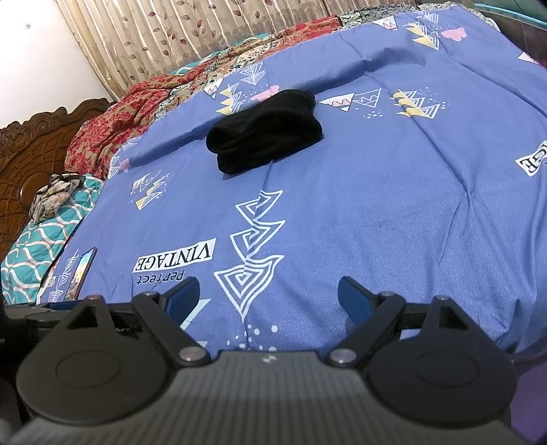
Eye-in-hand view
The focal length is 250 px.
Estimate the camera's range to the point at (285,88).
I'd estimate 49.3 cm.
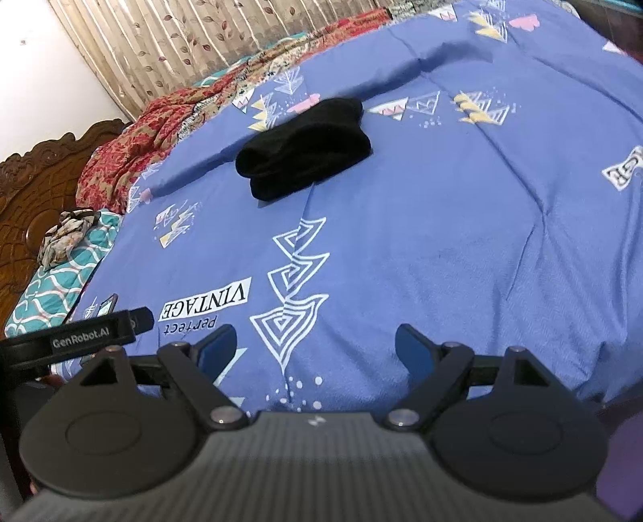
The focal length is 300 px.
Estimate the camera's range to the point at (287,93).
I'd estimate 53.3 cm.
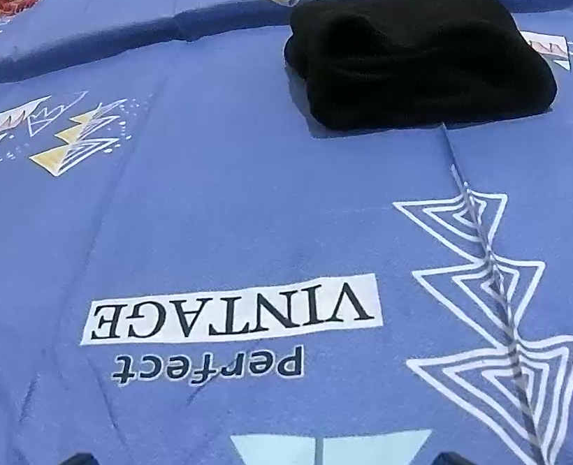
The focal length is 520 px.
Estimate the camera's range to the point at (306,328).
I'd estimate 21.5 cm.
